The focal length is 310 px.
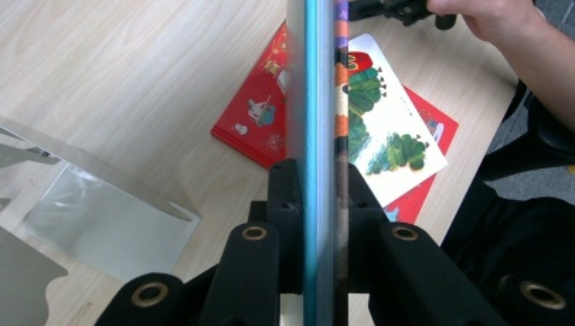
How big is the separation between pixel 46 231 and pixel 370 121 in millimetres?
337

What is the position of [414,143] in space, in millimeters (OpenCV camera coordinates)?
(143, -22, 347)

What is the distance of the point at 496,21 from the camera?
0.999 feet

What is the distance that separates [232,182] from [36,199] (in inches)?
7.11

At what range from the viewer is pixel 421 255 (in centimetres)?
6.4

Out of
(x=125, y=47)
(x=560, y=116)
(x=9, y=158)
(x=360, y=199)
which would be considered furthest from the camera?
(x=560, y=116)

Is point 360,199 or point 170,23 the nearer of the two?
point 360,199

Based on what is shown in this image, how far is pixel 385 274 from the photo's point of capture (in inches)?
2.64

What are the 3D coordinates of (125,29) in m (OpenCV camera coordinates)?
(-0.170, -0.141, 0.318)

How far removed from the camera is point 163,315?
5.1cm

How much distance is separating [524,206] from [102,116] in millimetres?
599

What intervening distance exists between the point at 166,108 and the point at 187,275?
0.170 m

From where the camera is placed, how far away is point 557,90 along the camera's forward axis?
36.7cm

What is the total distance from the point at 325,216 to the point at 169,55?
31.1 cm

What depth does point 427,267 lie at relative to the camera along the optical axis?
6.0 cm

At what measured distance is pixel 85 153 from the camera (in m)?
0.286

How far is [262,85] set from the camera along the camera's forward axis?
0.332 m

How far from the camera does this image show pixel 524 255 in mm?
423

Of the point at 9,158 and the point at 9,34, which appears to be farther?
the point at 9,34

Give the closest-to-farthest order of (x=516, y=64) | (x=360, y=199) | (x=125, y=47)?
(x=360, y=199) → (x=125, y=47) → (x=516, y=64)

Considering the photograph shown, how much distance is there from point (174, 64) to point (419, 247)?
0.322m

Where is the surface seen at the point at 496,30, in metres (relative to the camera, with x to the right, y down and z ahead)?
(0.213, -0.135, 0.313)

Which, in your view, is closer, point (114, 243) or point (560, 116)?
point (114, 243)
